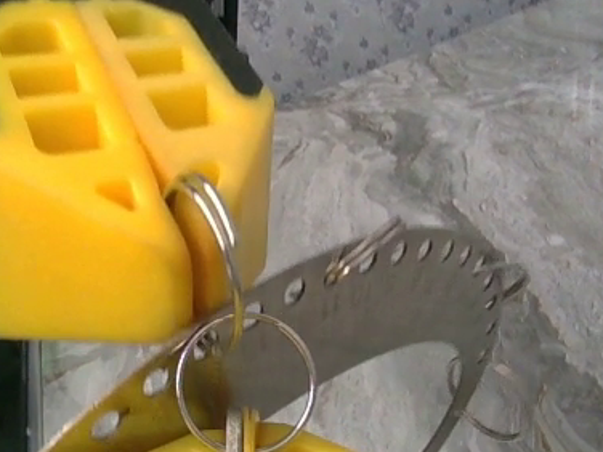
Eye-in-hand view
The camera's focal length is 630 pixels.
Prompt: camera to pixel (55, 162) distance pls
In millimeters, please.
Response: 80

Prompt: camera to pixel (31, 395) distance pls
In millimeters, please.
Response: 421

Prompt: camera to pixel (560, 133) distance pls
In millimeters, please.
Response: 540

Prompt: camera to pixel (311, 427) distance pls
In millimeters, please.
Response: 357

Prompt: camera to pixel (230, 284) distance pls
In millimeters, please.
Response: 83

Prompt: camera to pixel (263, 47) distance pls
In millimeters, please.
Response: 730

